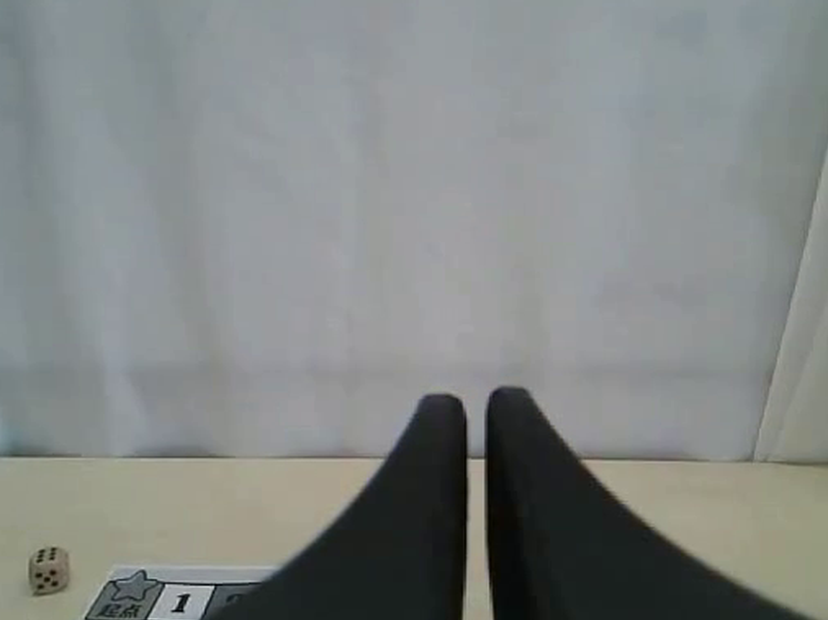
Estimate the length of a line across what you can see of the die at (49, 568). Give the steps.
Real size ≈ 4.0 cm
Edges: (49, 547), (49, 593)
Apparent size = 593 - 547 = 46 px
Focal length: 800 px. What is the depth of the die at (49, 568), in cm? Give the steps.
Depth = focal length · real size / apparent size = 800 · 4.0 / 46 = 69.6 cm
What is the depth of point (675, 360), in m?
0.887
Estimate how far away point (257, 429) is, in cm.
92.8
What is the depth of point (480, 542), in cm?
79.3
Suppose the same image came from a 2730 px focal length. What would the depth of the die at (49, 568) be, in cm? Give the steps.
Depth = focal length · real size / apparent size = 2730 · 4.0 / 46 = 237.4 cm
